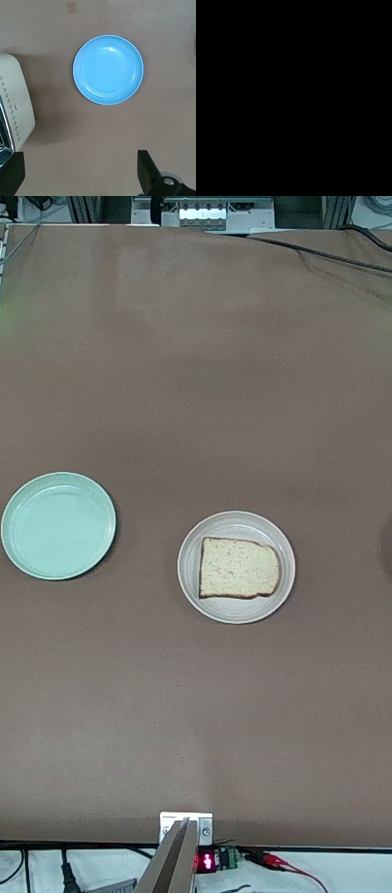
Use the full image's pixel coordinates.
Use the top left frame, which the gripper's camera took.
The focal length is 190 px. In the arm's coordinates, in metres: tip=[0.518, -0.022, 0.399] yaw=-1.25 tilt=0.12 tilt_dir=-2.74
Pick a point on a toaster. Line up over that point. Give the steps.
Toaster: at (9, 95)
Where the gripper would land: (89, 76)
Offset right in the picture: about -0.179 m
Offset up in the picture: about -0.019 m
Picture right, in the arm's axes = (cos(yaw), sin(yaw)) = (cos(-1.25), sin(-1.25)) = (0.315, -0.949)
Picture up, in the arm's axes = (-sin(yaw), cos(yaw)) = (0.949, 0.315)
Move = offset right * picture right + offset up * picture up = -0.179 * (0.315, -0.949) + (-0.019) * (0.949, 0.315) = (-0.074, 0.164) m
New position = tip + move = (0.518, -0.022) + (-0.074, 0.164) = (0.444, 0.142) m
Length of the move = sqrt((-0.074)^2 + 0.164^2) = 0.180 m
Lined up to begin with (within 0.02 m)? 0.180 >= 0.02, so no
